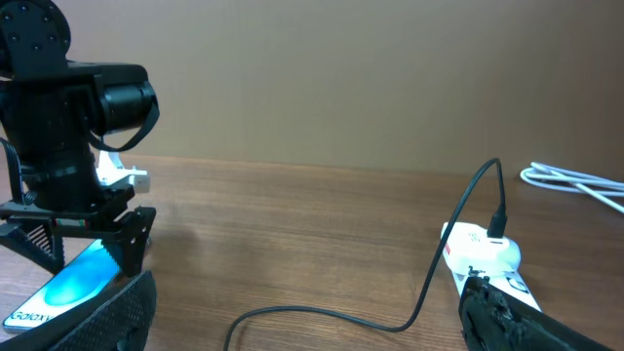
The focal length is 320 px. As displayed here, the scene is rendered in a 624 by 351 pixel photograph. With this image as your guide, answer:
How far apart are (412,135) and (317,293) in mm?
379

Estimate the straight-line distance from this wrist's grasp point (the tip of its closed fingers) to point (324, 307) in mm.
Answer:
250

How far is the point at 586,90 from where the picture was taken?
527mm

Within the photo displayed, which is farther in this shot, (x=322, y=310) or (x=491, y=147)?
(x=491, y=147)

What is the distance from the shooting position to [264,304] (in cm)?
32.5

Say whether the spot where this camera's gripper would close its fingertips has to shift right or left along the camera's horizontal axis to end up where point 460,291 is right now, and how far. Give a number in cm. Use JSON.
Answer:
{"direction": "right", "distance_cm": 16.3}

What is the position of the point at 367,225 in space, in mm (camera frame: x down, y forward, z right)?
(74, 457, 84)

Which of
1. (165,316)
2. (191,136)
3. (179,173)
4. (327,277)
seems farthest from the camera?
(191,136)

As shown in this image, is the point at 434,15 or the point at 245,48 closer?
the point at 434,15

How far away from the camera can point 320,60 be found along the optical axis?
0.563 metres

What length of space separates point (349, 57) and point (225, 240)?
370 millimetres

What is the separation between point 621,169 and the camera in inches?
22.56

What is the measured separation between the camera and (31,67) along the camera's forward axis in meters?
0.241

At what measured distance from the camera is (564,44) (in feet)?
1.649

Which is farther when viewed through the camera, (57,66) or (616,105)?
(616,105)

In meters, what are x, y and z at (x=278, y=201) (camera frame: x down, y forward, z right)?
(0.043, 0.516, -0.049)

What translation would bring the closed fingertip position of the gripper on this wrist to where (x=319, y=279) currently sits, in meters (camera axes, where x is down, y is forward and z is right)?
(0.084, 0.264, 0.012)

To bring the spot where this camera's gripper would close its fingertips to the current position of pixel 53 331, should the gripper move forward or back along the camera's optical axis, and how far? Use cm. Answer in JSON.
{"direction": "back", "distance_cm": 3.5}

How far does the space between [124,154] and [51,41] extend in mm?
483

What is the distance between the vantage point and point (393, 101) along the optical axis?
0.577 metres

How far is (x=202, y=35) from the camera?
0.571m

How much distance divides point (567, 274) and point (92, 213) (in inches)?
20.38

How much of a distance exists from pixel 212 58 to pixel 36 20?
14.22 inches

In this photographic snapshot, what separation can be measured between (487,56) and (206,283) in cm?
55.1

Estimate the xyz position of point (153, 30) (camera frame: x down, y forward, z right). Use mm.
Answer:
(-265, 578, -286)

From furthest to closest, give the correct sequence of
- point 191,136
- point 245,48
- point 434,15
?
point 191,136 → point 245,48 → point 434,15

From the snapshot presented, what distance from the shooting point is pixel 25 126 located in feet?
0.844
